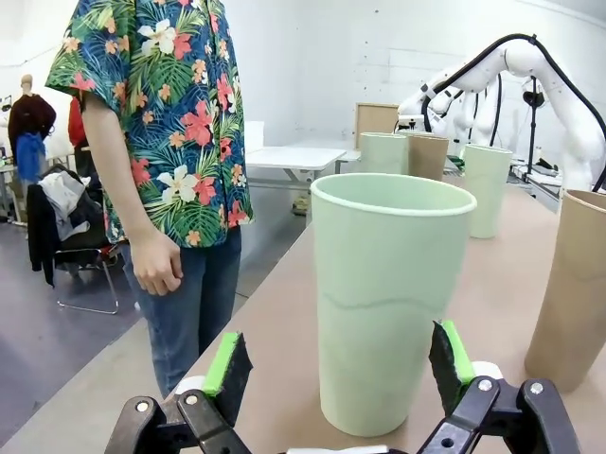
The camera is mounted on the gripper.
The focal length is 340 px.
Query: Estimate how far from the lens the surface at (x=58, y=111) is.
(A) 6399 mm (B) 13562 mm (C) 28745 mm (D) 3019 mm
Result: D
Query: Is the surface at (x=484, y=130) farther from the camera than the surface at (x=44, y=195), or is it the other way around?
(A) the surface at (x=484, y=130) (B) the surface at (x=44, y=195)
Result: A
Query: What's the difference between how far the surface at (x=106, y=218) is and how far the surface at (x=599, y=262) is from the camera?
(A) 481 mm (B) 270 mm (C) 860 mm
Result: A
Query: which one is more distant the surface at (x=404, y=117) or the surface at (x=230, y=222)
(A) the surface at (x=404, y=117) (B) the surface at (x=230, y=222)
Result: A
Query: Using depth, how far is the surface at (x=58, y=111) from the surface at (x=599, y=262)?
(A) 4380 mm (B) 2567 mm
Result: A
